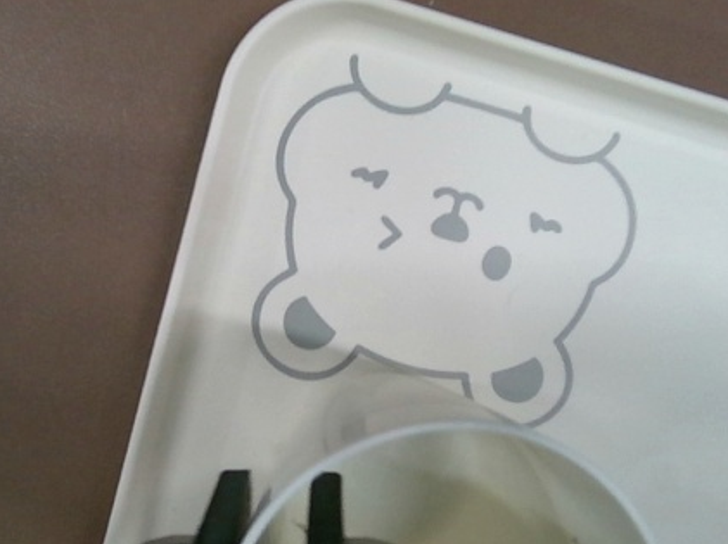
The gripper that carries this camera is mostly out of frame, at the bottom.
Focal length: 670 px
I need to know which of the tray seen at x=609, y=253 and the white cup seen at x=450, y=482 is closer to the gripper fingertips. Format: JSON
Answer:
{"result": "white cup"}
